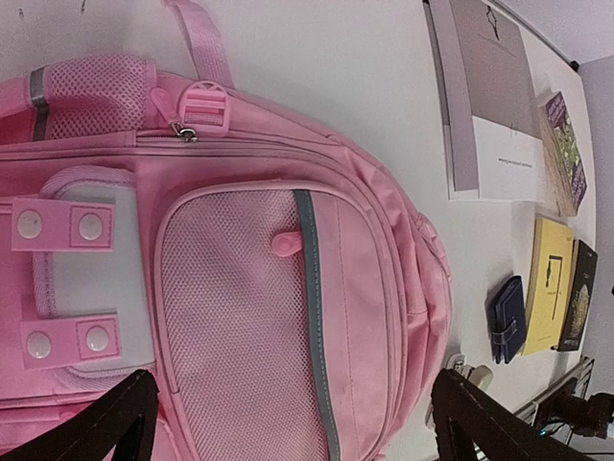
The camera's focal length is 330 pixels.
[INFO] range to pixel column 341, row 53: 28.5 centimeters
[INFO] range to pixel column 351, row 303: 20.7 centimeters
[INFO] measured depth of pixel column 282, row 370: 19.3 centimeters
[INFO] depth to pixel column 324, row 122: 27.8 centimeters
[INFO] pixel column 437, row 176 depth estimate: 32.9 centimeters
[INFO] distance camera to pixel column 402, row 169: 31.0 centimeters
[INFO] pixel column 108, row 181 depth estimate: 15.3 centimeters
